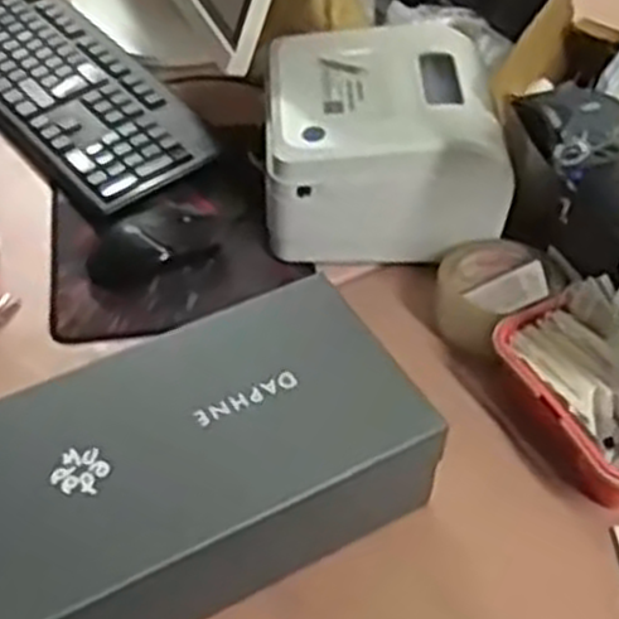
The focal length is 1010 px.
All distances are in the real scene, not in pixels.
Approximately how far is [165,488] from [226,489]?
0.04 metres

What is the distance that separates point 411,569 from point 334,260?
11.64 inches

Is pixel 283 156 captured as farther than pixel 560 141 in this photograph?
Yes

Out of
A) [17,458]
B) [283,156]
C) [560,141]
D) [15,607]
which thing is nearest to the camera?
[15,607]

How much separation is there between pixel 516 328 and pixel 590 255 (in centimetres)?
9.4

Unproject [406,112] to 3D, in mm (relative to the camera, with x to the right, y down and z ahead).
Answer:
(76, -154, 793)

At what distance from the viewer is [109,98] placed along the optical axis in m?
0.98

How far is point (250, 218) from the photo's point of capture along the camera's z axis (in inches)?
34.68

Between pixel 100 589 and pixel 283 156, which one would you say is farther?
pixel 283 156

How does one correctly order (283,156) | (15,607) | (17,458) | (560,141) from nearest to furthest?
1. (15,607)
2. (17,458)
3. (560,141)
4. (283,156)

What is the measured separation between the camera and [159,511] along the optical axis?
1.987ft

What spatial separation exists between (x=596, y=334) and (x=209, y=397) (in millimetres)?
295

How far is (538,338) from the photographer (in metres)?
0.74

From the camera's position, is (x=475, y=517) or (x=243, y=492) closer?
(x=243, y=492)

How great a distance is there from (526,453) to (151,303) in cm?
32.5

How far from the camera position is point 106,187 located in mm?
906

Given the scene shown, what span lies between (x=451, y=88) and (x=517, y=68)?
73 mm

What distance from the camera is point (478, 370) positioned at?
809 millimetres

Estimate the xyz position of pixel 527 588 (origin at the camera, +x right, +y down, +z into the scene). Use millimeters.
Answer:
(146, 187, 667)

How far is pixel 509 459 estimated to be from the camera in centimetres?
74.2

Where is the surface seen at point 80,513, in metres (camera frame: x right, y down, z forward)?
(-0.135, 0.121, 0.595)

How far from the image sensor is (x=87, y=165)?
92.1 centimetres

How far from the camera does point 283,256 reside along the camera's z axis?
84.5 cm
